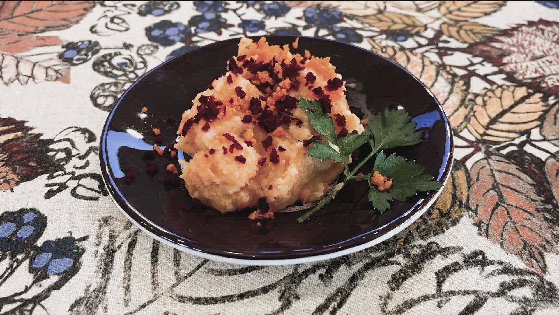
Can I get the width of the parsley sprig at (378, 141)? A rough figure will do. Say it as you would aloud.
Seven centimetres.

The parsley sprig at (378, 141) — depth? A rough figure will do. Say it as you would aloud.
Twenty-eight centimetres.

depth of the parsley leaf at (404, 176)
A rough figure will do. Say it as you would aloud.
Twenty-five centimetres.

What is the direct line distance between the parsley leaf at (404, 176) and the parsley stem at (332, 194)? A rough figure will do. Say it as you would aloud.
Four centimetres.

